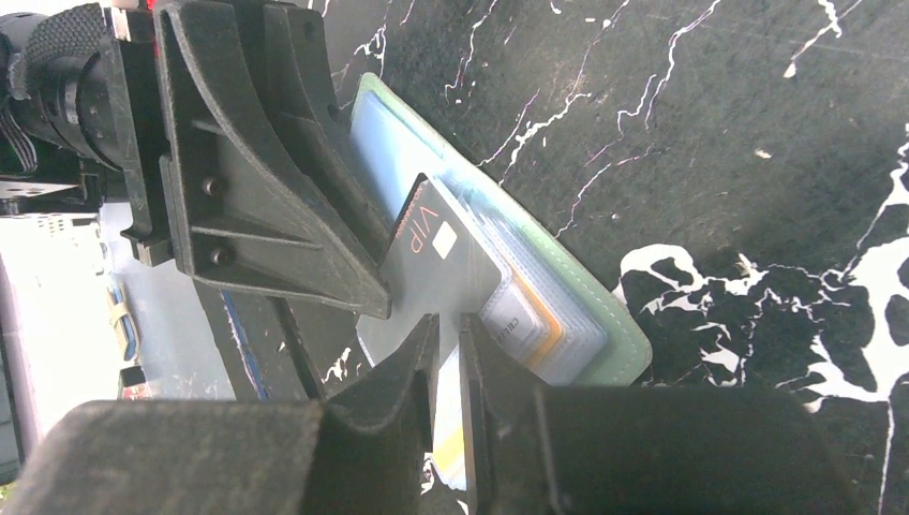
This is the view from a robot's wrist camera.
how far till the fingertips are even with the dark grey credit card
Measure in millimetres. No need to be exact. Along where the gripper points, the separation between its tips and the dark grey credit card is 21 mm.
